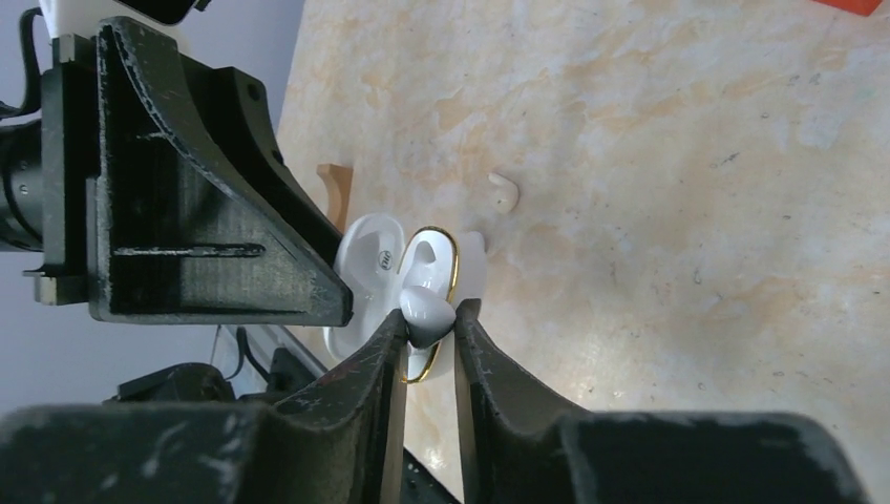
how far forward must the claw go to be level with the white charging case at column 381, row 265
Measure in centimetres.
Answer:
2.0 centimetres
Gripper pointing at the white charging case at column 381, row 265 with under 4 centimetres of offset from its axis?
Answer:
Yes
